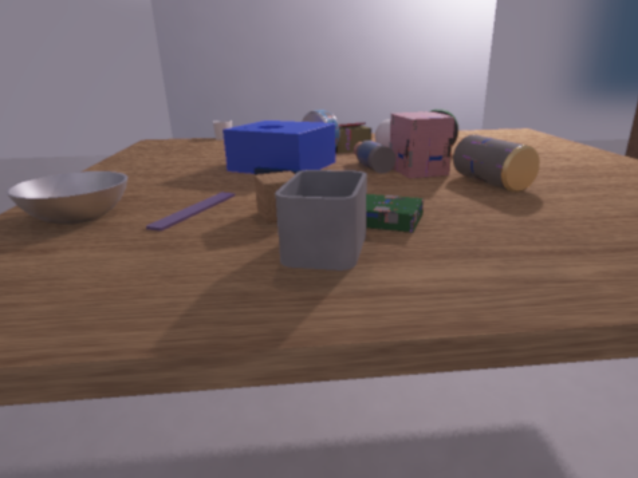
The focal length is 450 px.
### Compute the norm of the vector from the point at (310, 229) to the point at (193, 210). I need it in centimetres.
about 23cm

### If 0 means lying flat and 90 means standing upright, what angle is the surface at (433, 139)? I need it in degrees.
about 90°

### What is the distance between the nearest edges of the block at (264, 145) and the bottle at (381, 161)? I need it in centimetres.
about 3cm

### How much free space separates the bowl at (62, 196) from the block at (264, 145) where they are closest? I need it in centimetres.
about 21cm

